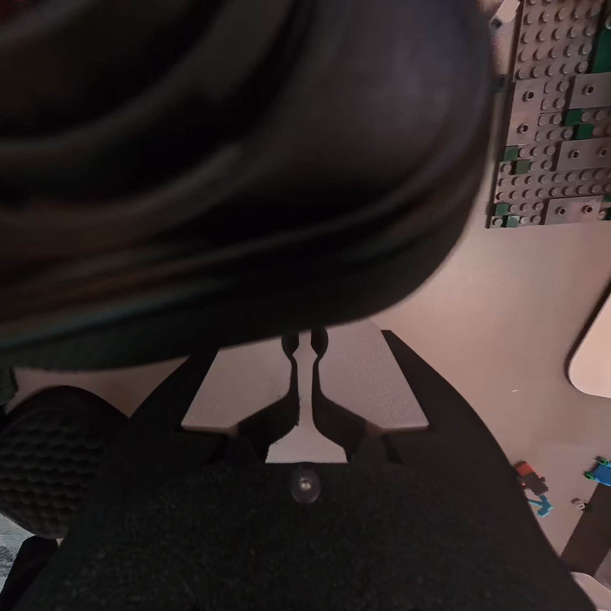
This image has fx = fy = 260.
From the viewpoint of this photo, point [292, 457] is 0.247m away.
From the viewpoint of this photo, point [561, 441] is 0.232m away.
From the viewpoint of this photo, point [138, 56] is 0.027m away.
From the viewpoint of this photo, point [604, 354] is 0.199m away.
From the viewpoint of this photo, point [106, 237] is 0.033m away.
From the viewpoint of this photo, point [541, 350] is 0.204m away.
